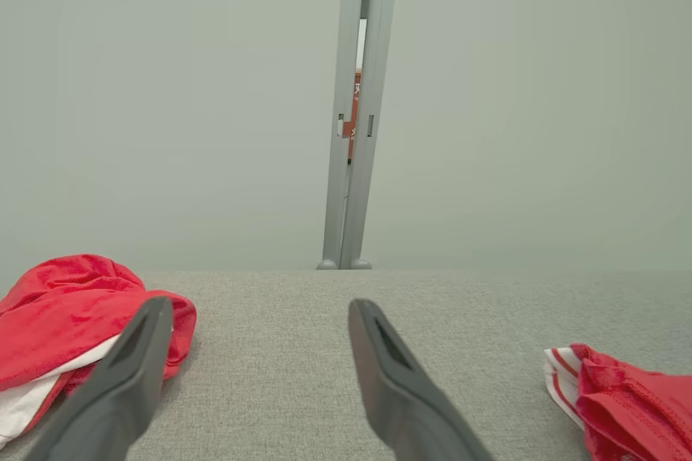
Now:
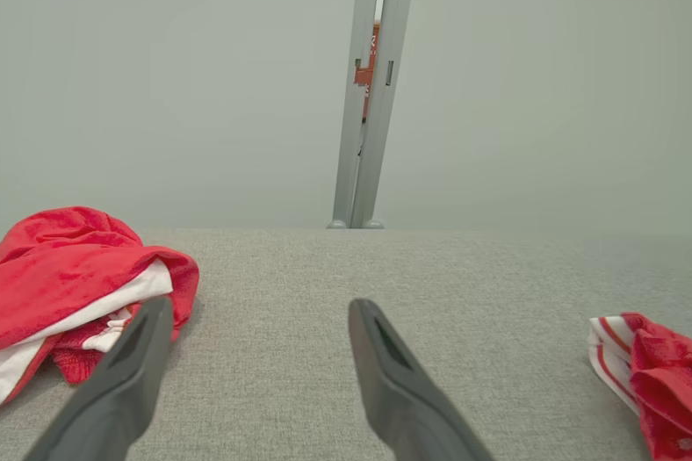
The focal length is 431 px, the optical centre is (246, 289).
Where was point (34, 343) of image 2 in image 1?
[50, 379]
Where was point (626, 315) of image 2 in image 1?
[574, 346]
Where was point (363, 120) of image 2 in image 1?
[348, 162]
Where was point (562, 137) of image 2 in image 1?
[533, 180]
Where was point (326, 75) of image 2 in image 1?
[311, 129]
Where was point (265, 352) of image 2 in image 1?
[256, 385]
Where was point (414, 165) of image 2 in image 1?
[396, 208]
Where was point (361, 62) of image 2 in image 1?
[344, 116]
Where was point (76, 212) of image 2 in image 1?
[84, 259]
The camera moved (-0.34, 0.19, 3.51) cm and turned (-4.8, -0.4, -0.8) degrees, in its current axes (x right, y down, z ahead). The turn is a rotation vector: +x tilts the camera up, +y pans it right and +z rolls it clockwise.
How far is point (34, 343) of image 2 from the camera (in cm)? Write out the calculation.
In image 1: (50, 379)
Lens distortion: small
Corrected for the turn = (50, 379) rotated by (4.8, 0.4, 0.8) degrees = (55, 339)
Disparity in x = 55 − 34 = 21 px
Pixels from centre = 55 − 246 = -191 px
Depth = (focal length × move right − pixels from centre × move ahead) ÷ disparity = (431 × (-0.34) − (-191) × 3.51) ÷ 21 = (-146.54 − (-670.41)) ÷ 21 = 523.87 ÷ 21 = 24.9 cm
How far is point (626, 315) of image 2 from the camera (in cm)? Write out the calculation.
In image 1: (574, 346)
Lens distortion: too large to triangulate
Depth ≈ 24.0 cm
